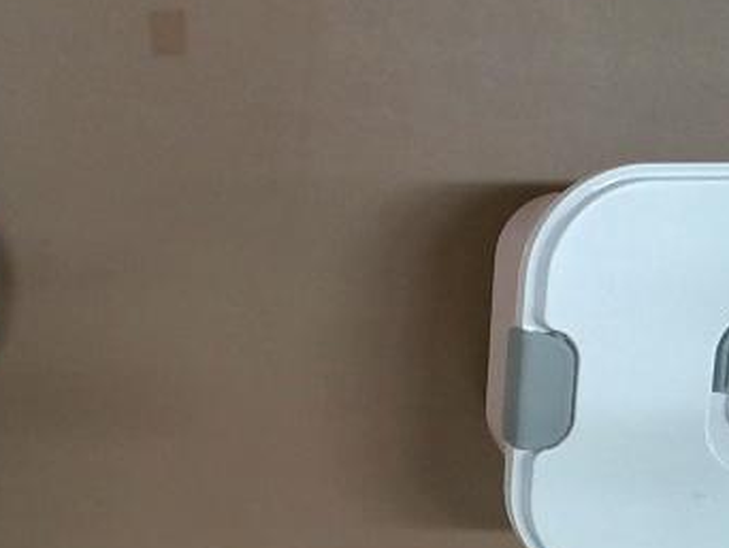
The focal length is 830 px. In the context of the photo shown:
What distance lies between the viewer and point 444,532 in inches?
24.83

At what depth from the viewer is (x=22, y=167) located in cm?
54.0

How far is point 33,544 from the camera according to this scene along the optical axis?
0.585 metres

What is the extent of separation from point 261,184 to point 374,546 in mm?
284

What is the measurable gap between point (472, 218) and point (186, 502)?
0.291 metres

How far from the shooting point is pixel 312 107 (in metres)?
0.564

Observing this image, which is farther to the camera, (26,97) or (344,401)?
(344,401)

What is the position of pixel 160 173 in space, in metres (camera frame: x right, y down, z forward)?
(-0.140, -0.069, 0.556)

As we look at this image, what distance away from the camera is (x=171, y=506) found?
0.596 m

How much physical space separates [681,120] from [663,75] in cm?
3.3

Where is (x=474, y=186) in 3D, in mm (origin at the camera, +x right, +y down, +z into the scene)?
(74, -61, 591)

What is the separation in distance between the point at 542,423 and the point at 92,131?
0.341m

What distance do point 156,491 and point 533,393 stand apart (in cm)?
29.3

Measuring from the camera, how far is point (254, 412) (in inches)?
23.37

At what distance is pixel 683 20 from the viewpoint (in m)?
0.594

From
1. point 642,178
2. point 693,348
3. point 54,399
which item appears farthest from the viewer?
point 54,399

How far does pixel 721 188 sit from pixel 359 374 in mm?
265

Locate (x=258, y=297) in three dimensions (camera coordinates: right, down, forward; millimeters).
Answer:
(-75, 17, 580)

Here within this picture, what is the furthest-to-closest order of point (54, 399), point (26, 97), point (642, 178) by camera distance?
point (54, 399)
point (26, 97)
point (642, 178)

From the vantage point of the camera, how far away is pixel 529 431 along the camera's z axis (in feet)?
1.514

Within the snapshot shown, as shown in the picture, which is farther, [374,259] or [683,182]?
[374,259]

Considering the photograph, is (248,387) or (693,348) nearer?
(693,348)

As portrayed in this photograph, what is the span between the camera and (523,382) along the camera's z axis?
1.500 ft
